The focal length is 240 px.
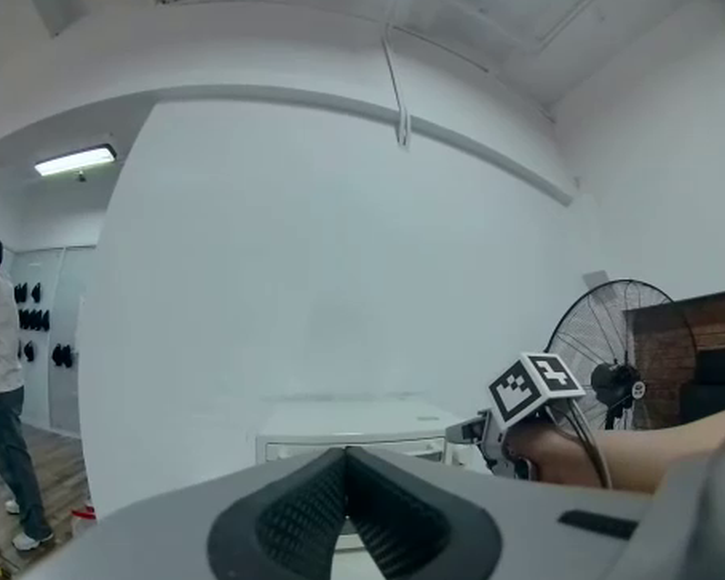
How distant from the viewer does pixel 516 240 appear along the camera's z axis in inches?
39.33

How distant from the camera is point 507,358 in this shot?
2.744 ft

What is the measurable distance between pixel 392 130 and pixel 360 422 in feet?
3.44

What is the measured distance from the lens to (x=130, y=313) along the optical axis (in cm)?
49.1

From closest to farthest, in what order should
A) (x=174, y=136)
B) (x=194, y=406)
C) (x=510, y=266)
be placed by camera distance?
(x=194, y=406) < (x=174, y=136) < (x=510, y=266)

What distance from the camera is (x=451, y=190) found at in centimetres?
93.0

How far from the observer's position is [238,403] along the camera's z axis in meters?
0.54

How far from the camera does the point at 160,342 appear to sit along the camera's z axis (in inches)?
19.84

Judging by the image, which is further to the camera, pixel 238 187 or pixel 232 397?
pixel 238 187

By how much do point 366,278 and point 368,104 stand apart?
71.8 centimetres

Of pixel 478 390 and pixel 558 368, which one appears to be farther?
pixel 478 390

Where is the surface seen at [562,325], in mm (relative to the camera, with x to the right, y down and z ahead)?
(700, 101, 715)

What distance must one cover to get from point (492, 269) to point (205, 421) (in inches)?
43.07

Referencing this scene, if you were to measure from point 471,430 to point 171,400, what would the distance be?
2.257ft

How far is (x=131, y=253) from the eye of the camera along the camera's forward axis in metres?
0.53

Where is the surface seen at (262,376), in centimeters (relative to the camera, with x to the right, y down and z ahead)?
(-26.2, 22.4, 57.2)

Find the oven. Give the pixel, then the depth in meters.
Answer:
(350, 432), 0.370 meters

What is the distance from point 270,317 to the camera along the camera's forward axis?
615mm
